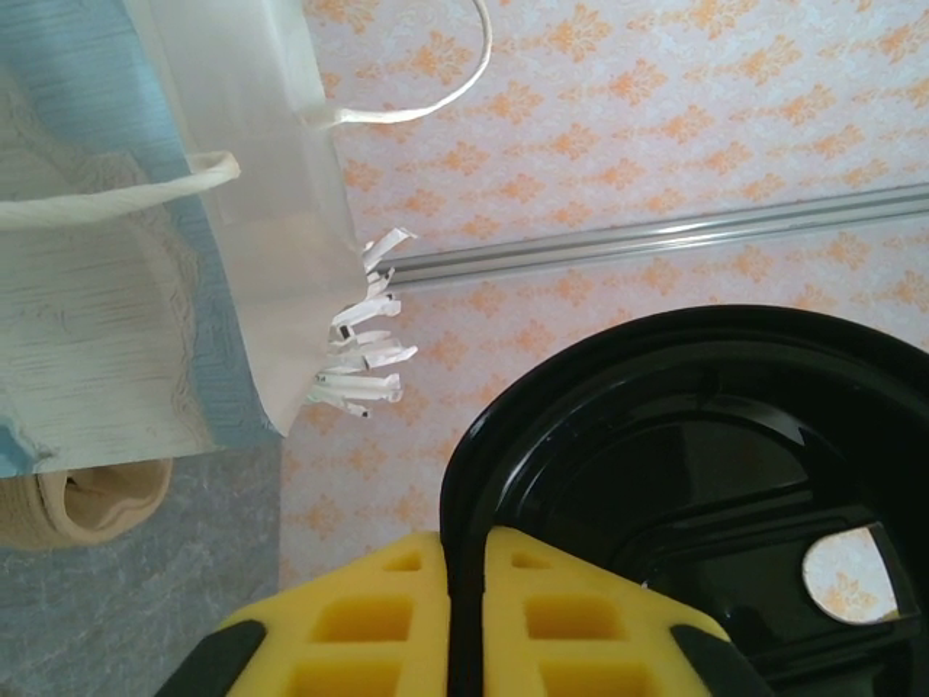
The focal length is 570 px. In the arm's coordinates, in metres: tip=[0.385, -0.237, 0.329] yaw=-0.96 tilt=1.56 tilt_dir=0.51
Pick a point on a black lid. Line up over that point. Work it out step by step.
Black lid: at (685, 449)
Where the gripper would land: (464, 561)
Error right in the image ≈ -0.006 m, after correcting for the viewing angle (in raw pixels, the point is right of the landing spot)
Error up in the image ≈ 0.014 m
Image right, in the arm's axes = (cos(yaw), sin(yaw)) = (cos(-0.96), sin(-0.96)) = (0.574, -0.819)
Image up, in the arm's axes = (-sin(yaw), cos(yaw)) = (0.819, 0.574)
Move = error right × image right + error up × image up = -0.006 × (0.574, -0.819) + 0.014 × (0.819, 0.574) = (0.008, 0.013) m
Goal = tip + move = (0.385, -0.237) + (0.008, 0.013) = (0.393, -0.224) m
Distance to move = √(0.008² + 0.013²) = 0.015 m
Lined up already (within 0.02 m)? 0.015 < 0.02, so yes
